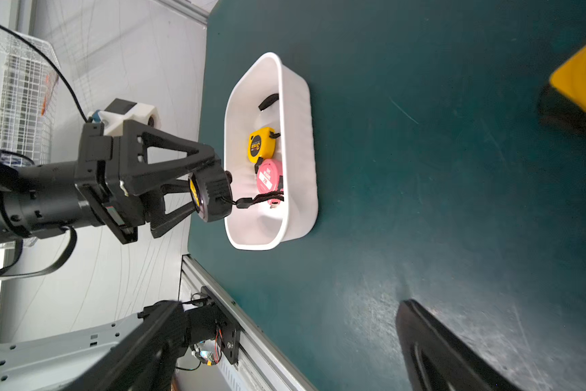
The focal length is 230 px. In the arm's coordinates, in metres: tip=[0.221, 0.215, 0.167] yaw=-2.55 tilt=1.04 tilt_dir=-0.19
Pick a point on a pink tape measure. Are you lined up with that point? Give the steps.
Pink tape measure: pixel (270, 170)
Where the gripper would land, going straight down: (431, 275)
Error right in the image: about -0.201 m
Error up in the image: about 0.123 m
Image right, in the arm's axes = (cos(yaw), sin(yaw)) = (cos(-2.55), sin(-2.55)) = (-0.830, -0.558)
Image up, in the arm's axes = (-sin(yaw), cos(yaw)) = (0.558, -0.830)
Move = error right * image right + error up * image up = -0.201 * (-0.830, -0.558) + 0.123 * (0.558, -0.830) = (0.235, 0.010) m
New position = tip + move = (0.221, 0.215) + (0.235, 0.010) = (0.456, 0.225) m
Distance to move = sqrt(0.235^2 + 0.010^2) = 0.235 m
Lined up (within 0.02 m)? 0.235 >= 0.02, so no
